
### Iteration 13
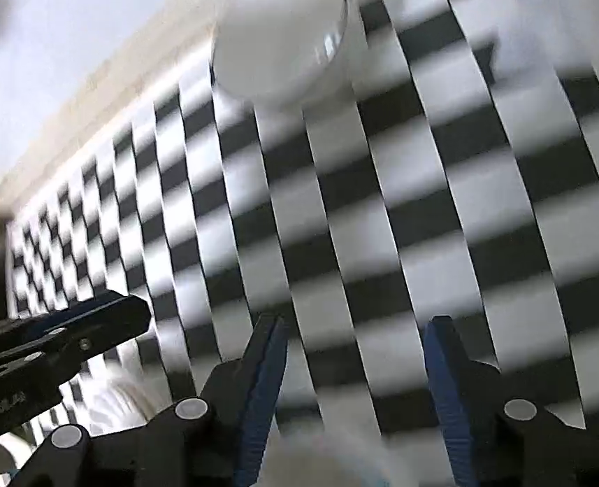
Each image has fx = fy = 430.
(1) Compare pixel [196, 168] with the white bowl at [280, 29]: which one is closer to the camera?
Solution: The white bowl at [280, 29]
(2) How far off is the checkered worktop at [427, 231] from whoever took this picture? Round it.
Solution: 10 inches
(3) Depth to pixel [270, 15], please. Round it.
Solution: 10 inches
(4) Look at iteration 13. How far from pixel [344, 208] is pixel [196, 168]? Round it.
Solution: 6 inches

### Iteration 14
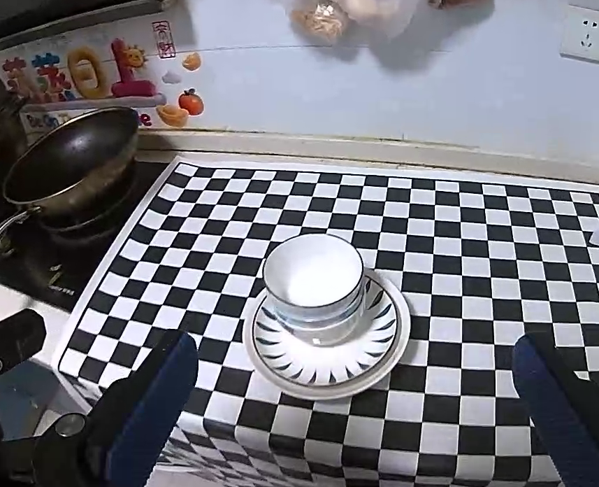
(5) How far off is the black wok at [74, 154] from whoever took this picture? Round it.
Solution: 33 inches
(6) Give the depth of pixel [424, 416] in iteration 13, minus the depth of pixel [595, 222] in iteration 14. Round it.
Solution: -15 inches
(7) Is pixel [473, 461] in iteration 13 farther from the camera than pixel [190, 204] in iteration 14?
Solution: Nope
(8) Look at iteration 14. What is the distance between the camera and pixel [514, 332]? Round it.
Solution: 21 inches
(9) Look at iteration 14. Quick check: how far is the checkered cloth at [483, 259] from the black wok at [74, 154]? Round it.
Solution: 33 inches
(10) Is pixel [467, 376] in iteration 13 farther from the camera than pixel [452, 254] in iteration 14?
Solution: Nope
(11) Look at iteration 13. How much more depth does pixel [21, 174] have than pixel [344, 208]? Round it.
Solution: 11 inches
